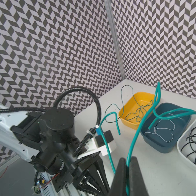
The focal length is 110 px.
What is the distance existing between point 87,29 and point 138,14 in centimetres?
34.0

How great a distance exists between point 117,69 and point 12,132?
0.868 metres

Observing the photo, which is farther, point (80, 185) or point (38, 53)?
point (38, 53)

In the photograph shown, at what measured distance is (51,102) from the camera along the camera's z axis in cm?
79.0

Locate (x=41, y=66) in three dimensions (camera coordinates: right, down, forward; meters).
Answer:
(-0.305, -0.164, 0.712)

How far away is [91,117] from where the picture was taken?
80.7cm

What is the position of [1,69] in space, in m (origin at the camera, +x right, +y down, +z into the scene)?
(-0.439, -0.122, 0.640)

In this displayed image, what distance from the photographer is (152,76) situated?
2.494 feet

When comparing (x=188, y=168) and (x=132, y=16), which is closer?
(x=188, y=168)

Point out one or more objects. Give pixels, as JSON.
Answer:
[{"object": "thick teal cable", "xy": [136, 132]}]

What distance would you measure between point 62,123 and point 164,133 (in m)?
0.478

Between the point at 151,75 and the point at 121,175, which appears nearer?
the point at 121,175

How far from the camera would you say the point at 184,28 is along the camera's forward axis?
451 mm

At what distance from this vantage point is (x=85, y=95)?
0.906 metres

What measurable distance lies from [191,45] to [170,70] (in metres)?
0.179

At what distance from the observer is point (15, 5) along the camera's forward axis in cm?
59.9

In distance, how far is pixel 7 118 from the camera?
1.105 ft

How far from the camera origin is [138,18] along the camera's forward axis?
647 mm
